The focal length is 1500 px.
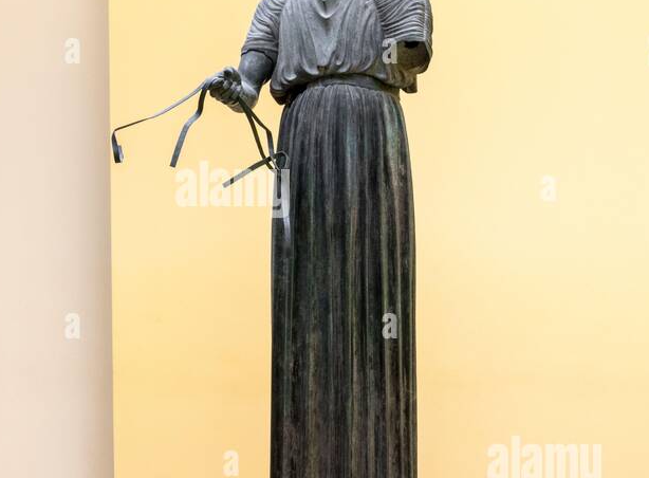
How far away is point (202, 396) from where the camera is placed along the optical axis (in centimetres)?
756

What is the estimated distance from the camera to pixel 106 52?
8.03m

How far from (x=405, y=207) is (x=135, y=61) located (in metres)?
3.75

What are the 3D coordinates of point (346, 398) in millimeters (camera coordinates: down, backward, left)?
(427, -4038, -58)

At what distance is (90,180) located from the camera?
8.01m

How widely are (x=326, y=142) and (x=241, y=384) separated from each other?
3.62m

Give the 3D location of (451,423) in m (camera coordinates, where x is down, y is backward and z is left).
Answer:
(0.90, -7.39, -0.62)

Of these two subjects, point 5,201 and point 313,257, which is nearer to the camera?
point 313,257

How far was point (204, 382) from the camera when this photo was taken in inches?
298

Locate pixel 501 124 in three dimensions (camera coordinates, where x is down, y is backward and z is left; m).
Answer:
(-0.56, -7.42, -0.87)

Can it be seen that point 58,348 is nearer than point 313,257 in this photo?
No

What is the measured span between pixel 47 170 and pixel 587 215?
9.34 feet

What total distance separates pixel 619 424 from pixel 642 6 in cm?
201

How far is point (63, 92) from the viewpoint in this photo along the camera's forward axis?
7.99 metres

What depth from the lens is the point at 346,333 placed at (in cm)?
404

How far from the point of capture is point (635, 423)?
7.28 m

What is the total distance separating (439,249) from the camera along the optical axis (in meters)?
7.44

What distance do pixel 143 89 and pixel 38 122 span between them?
0.73m

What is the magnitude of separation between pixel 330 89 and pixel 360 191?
0.30m

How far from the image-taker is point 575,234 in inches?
290
